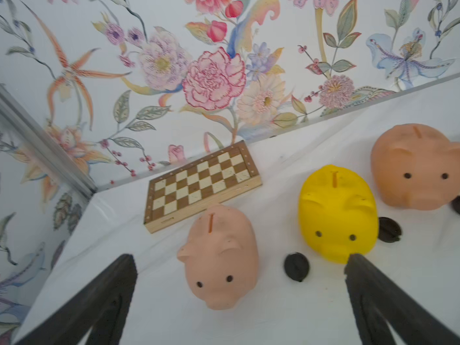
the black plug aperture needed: 0.035 m
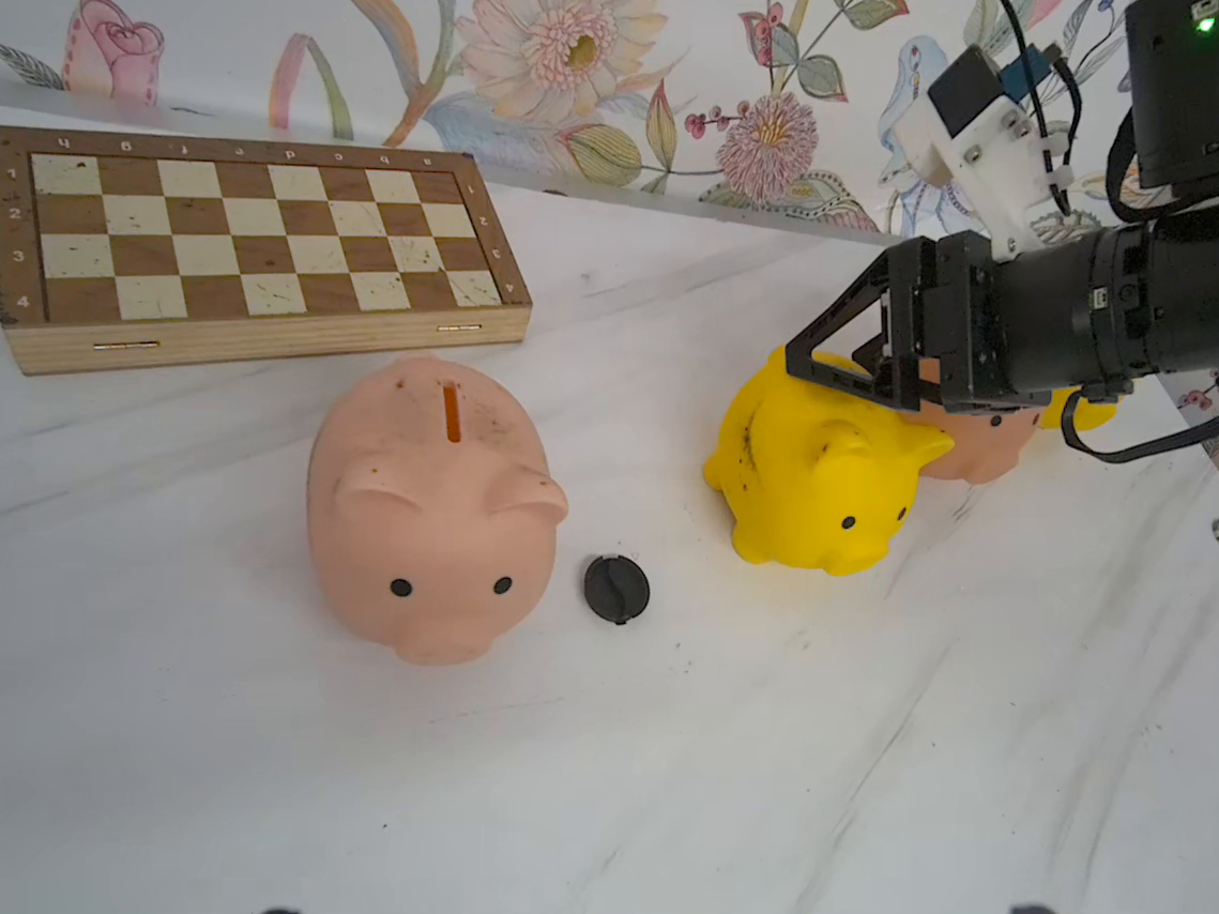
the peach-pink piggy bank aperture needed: 0.098 m
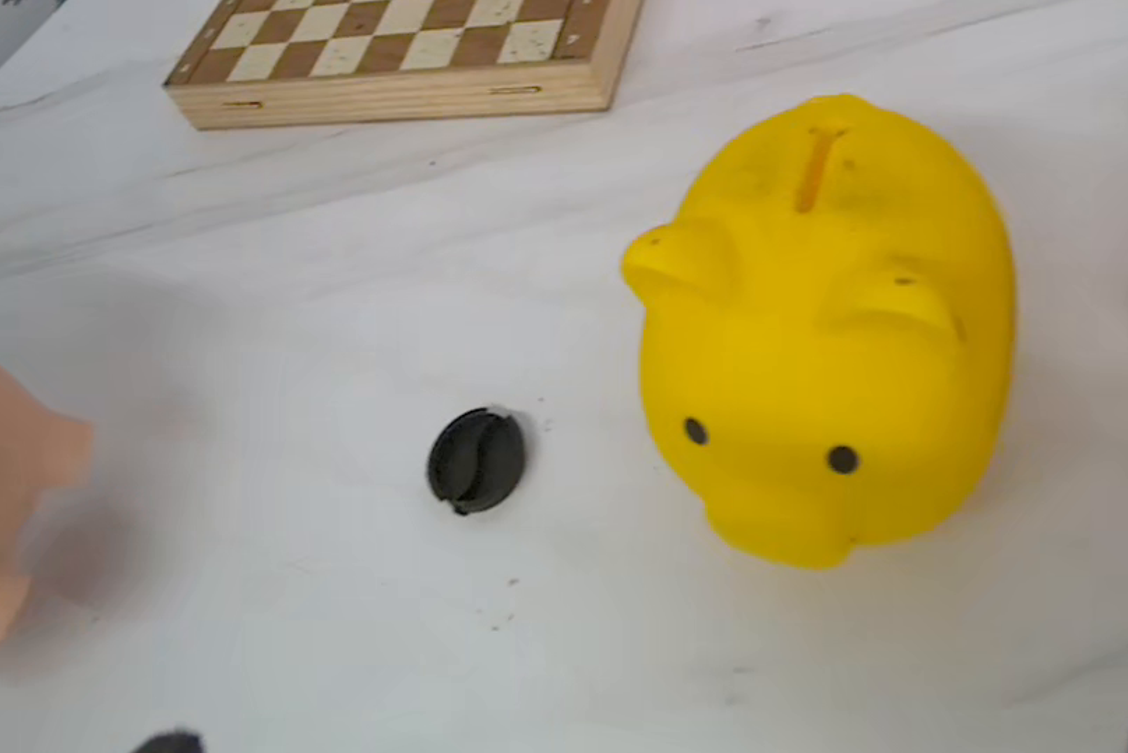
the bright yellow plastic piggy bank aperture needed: 0.098 m
